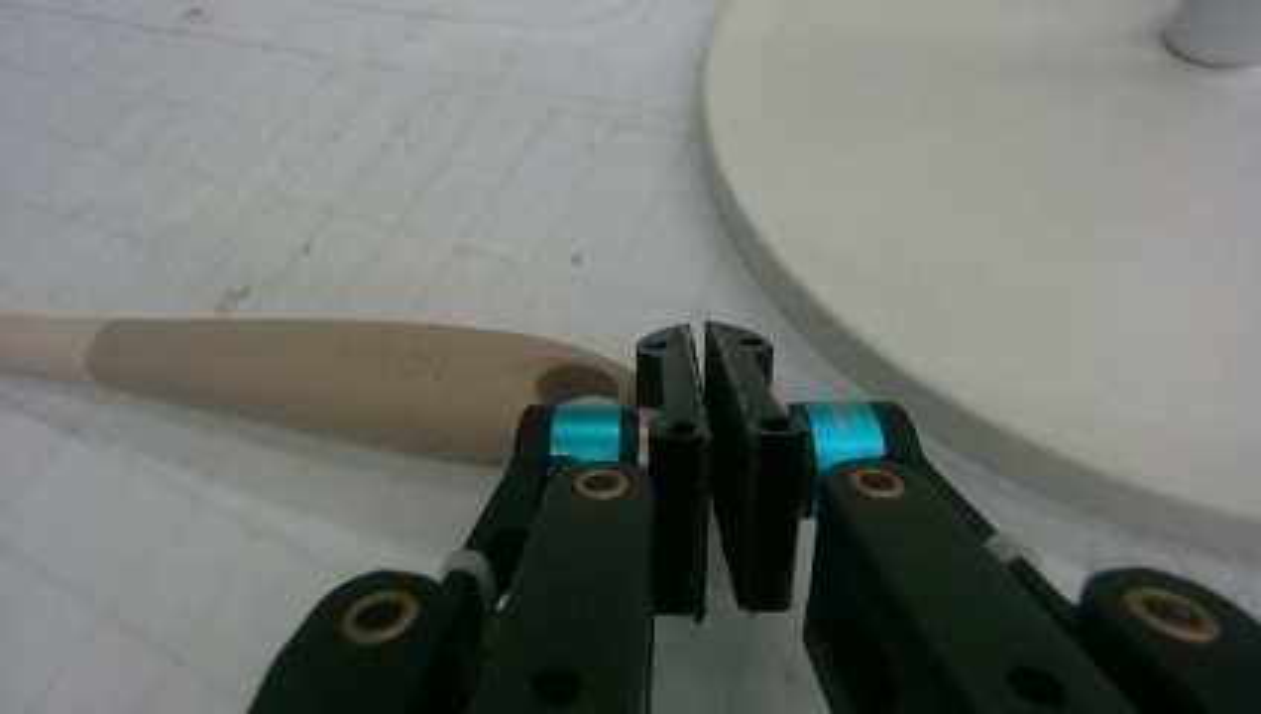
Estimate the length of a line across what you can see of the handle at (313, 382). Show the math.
Real size ≈ 2.1 cm
Edges: (308, 431), (320, 321)
Size in pixels = sqrt((320 - 308)^2 + (431 - 321)^2) = 111 px
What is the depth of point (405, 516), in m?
0.116
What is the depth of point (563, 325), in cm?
13.2
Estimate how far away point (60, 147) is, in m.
0.195
